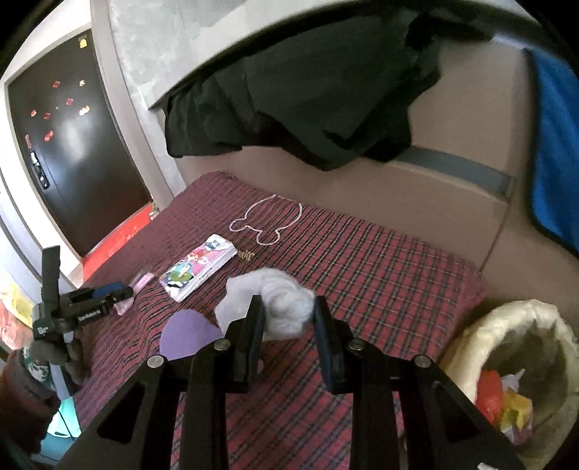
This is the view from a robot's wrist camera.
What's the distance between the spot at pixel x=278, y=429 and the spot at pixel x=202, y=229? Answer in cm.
roughly 34.1 cm
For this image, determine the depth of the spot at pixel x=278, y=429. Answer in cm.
roughly 13.8 cm
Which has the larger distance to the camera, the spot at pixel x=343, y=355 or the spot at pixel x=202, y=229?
the spot at pixel x=202, y=229
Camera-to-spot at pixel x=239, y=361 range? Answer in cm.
roughly 6.9 cm
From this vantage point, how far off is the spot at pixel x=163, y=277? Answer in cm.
roughly 26.8 cm
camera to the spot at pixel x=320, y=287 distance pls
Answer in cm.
roughly 24.1 cm
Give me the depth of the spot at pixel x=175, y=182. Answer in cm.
roughly 77.1 cm
